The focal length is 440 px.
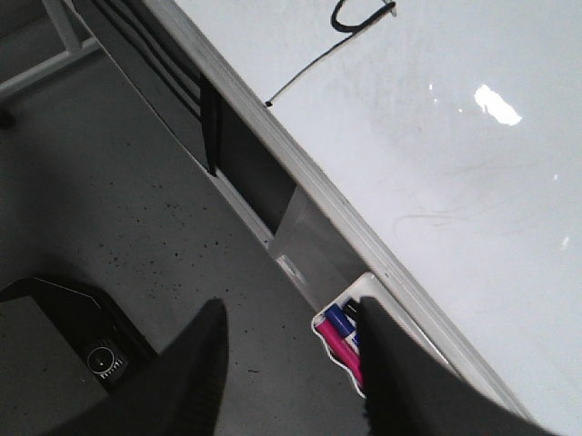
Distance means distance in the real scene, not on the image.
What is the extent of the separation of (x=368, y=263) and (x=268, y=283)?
2.707 feet

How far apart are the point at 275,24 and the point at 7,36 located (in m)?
1.226

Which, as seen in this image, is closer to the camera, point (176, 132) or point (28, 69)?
point (176, 132)

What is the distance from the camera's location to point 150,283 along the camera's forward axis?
1.067 metres

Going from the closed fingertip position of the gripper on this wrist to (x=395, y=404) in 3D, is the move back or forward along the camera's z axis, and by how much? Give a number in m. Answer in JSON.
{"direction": "back", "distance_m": 0.035}

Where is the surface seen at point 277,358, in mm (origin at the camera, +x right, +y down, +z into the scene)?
(-40, 355, 1058)

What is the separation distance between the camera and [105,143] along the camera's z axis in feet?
3.800

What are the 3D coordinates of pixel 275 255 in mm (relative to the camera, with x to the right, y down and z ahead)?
(-29, 73, 690)

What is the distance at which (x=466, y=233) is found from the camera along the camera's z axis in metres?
0.271

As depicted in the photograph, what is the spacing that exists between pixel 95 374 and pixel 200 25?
2.368 ft

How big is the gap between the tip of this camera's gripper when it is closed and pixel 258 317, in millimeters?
994

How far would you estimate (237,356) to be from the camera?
1.047 m

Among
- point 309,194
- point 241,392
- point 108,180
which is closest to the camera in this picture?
point 309,194

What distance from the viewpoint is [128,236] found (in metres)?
1.094

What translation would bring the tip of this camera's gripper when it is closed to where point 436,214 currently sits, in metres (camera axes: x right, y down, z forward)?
(0.087, -0.028, 0.160)

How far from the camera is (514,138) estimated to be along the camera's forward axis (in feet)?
0.806

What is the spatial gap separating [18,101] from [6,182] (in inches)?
8.77

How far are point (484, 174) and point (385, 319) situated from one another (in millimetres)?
186

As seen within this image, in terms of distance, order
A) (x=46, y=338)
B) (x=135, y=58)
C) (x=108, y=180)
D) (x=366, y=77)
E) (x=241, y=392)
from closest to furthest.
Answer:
(x=366, y=77)
(x=135, y=58)
(x=46, y=338)
(x=241, y=392)
(x=108, y=180)

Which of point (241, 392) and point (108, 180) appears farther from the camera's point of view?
point (108, 180)

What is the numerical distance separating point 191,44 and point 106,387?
2.402ft

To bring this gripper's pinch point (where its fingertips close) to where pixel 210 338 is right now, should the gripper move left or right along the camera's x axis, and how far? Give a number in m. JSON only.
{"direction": "left", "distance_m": 0.018}

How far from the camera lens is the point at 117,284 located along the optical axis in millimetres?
1055

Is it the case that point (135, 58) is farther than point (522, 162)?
Yes

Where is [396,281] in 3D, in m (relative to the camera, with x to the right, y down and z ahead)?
(0.068, 0.048, 0.297)

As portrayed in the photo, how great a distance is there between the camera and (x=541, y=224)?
249 millimetres

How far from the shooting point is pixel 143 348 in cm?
96.5
